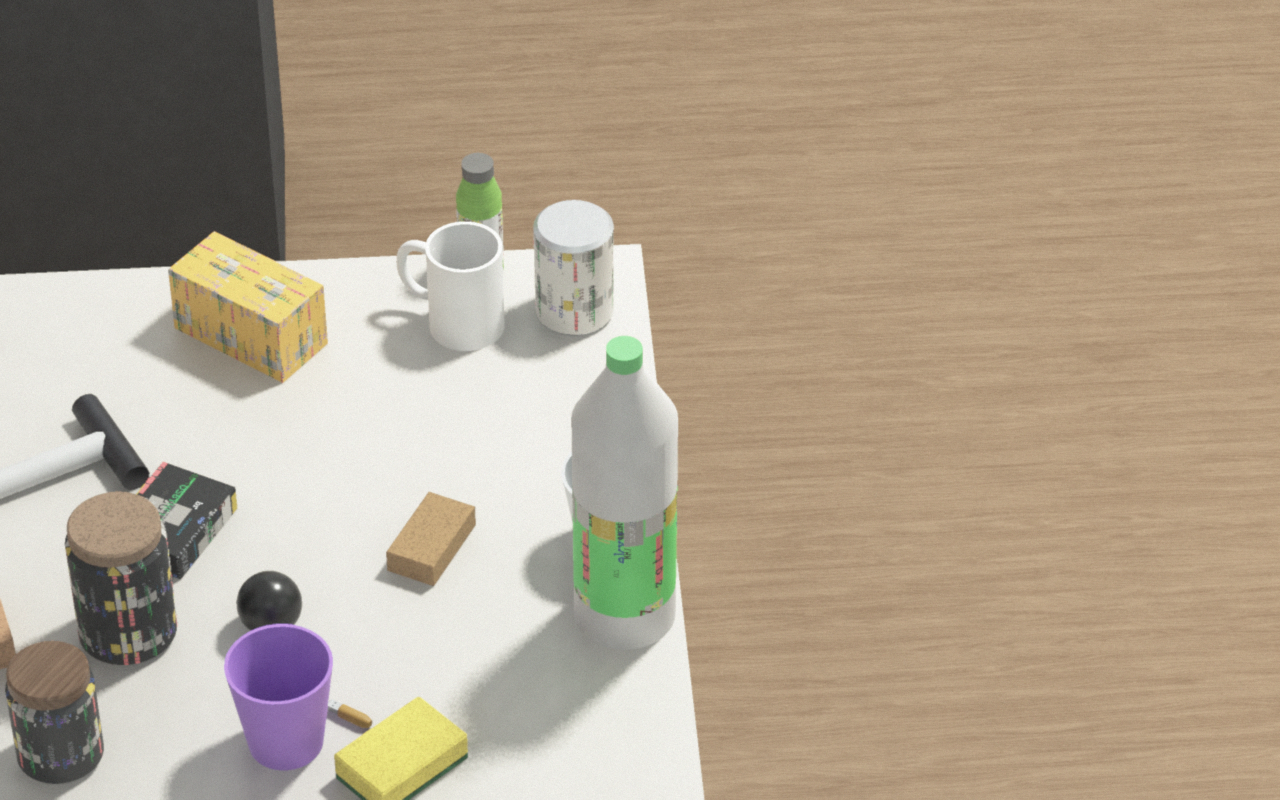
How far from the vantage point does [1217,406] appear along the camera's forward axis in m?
4.739

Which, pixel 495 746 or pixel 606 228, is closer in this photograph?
pixel 495 746

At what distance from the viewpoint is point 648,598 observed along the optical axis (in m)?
3.136

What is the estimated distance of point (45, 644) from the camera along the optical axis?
3032mm

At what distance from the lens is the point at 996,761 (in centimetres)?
430.1

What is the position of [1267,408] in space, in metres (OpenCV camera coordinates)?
(0.804, 0.011, 4.736)

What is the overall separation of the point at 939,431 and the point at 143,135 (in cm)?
107.0

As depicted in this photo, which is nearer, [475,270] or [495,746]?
[495,746]

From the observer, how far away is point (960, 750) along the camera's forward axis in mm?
4313

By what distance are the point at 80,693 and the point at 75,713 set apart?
17mm

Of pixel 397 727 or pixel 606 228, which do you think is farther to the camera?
pixel 606 228

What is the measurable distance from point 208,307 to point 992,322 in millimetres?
1678

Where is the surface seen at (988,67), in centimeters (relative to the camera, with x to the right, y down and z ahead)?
(49.5, -47.2, 524.8)

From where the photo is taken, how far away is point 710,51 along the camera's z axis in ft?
17.303

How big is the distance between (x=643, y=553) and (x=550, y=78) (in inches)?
87.20

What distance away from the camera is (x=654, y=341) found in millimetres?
4827

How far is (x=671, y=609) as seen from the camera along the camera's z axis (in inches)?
125.04
